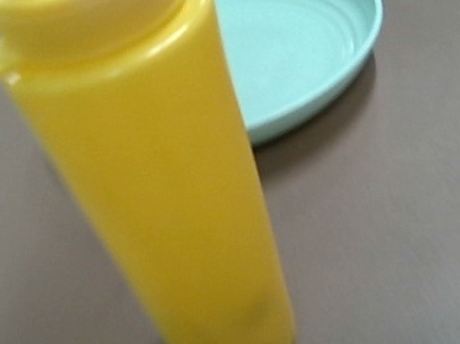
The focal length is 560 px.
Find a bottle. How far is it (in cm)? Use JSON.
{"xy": [111, 54], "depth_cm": 10.1}
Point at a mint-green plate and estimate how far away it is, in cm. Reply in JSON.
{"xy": [301, 13], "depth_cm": 34.6}
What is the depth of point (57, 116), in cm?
10.9
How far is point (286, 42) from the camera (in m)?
0.329
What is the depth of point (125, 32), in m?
0.100
